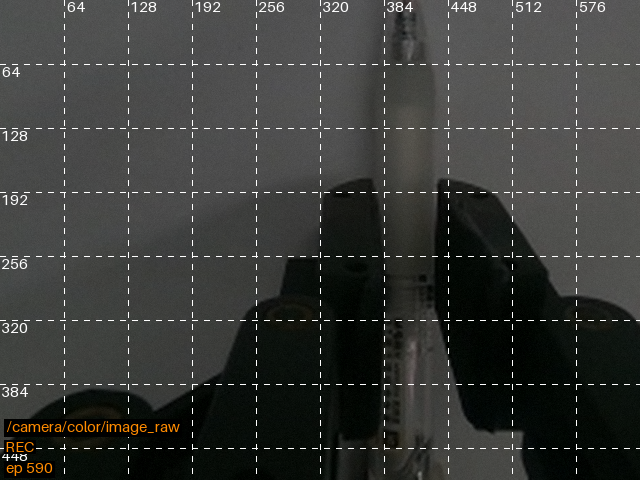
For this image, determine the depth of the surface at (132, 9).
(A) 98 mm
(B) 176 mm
(A) 98 mm
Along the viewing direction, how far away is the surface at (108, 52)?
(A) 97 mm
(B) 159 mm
(A) 97 mm
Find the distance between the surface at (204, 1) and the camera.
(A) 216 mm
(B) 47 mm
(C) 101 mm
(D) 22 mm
(C) 101 mm
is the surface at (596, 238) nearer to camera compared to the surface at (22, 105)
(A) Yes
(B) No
(B) No
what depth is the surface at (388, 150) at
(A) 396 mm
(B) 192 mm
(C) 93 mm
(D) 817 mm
(C) 93 mm
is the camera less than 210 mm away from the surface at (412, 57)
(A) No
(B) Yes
(B) Yes
